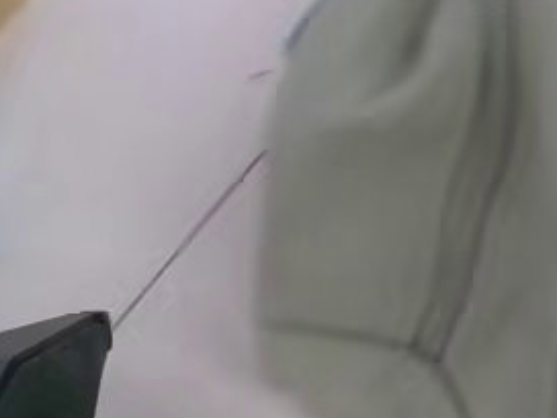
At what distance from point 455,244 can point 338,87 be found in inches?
1.63

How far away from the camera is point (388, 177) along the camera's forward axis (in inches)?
6.31

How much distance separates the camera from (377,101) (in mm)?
151

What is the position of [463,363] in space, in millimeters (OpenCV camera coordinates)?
(42, 35, 182)

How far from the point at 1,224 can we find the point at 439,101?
236 mm

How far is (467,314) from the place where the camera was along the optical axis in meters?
0.17

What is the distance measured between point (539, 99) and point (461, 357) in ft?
0.21

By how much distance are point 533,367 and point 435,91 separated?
2.57 inches

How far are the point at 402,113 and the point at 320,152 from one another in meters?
0.02

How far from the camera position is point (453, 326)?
0.18 metres

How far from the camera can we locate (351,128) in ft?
0.50

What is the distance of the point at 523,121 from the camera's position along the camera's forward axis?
0.15m

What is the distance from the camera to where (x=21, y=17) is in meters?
0.42

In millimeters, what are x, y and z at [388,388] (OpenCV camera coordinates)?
(27, 44, 196)

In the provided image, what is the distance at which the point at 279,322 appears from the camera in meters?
0.19

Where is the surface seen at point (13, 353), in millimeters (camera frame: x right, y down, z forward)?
(-26, 14, 79)

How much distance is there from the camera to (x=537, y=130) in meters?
0.15

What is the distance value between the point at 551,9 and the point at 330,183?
0.05m
